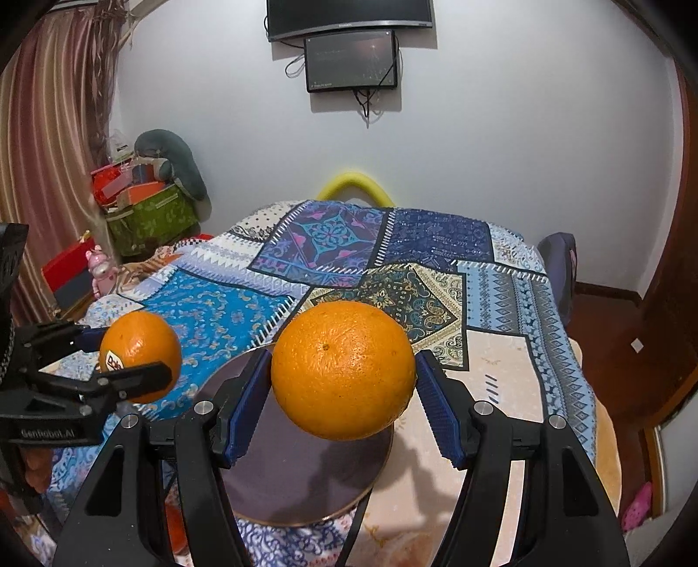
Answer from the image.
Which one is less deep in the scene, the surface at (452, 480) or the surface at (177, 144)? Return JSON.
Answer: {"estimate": "surface at (452, 480)"}
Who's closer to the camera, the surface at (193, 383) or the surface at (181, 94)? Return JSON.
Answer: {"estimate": "surface at (193, 383)"}
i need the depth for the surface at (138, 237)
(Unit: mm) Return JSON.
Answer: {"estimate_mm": 1138}
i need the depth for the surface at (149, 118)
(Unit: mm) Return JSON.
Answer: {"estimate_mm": 1152}
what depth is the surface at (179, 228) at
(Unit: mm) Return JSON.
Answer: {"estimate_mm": 1354}
